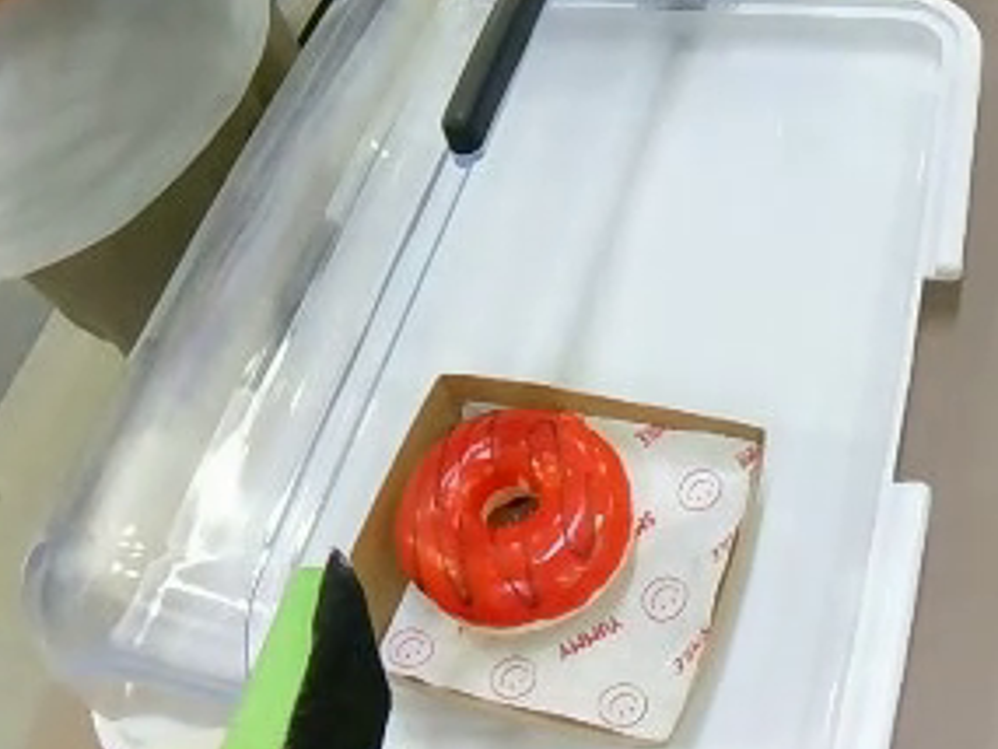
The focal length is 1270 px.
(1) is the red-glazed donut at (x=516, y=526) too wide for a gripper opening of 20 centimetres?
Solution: No.
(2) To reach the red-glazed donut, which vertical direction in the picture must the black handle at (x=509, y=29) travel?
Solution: down
